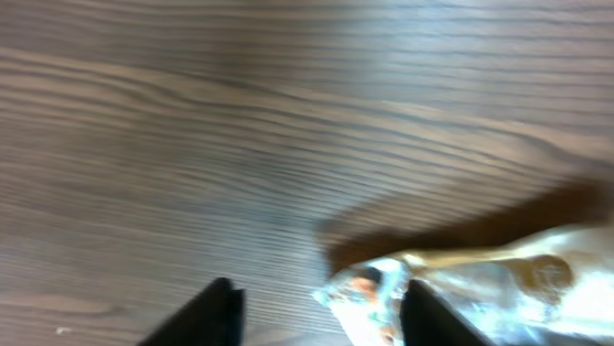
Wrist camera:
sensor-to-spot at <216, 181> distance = 20.4 centimeters.
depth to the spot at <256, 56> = 17.6 centimeters.
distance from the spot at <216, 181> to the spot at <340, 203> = 7.1 centimeters.
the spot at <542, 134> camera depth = 18.3 centimeters.
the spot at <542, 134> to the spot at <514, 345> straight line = 11.6 centimeters.
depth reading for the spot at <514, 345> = 19.3 centimeters.
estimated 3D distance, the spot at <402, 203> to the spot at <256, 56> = 11.3 centimeters.
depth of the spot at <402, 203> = 20.4 centimeters.
